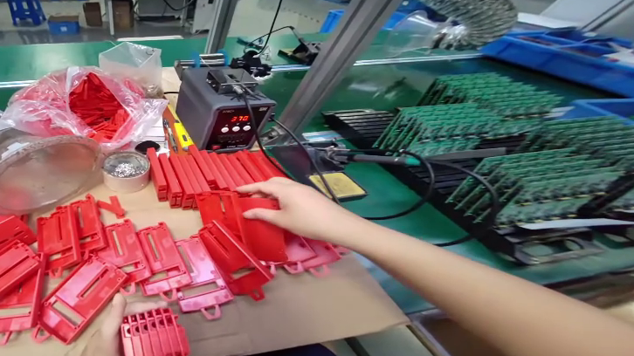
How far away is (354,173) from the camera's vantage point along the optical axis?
2.196 ft

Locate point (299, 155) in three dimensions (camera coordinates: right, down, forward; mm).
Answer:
(-25, -58, 602)

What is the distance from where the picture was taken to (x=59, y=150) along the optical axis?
0.290 m

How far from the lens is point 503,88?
861 millimetres

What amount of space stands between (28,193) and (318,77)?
52.1cm

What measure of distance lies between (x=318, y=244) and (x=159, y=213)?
0.728 ft

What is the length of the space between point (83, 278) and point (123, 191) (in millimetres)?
184

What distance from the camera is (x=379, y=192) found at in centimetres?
63.4

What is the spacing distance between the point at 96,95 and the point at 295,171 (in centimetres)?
43.4

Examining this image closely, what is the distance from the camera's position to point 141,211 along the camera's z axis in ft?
1.214

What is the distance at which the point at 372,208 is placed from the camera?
1.948ft

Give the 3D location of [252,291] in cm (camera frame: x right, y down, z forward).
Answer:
(-6.5, 18.1, 35.0)

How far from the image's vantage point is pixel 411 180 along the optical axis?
0.685 meters

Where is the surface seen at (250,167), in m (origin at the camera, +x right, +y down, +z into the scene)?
(-0.093, -0.023, 0.490)

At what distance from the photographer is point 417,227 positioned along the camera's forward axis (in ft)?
2.032

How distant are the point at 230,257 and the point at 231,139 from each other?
0.874 ft

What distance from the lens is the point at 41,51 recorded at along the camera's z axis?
2.607 meters
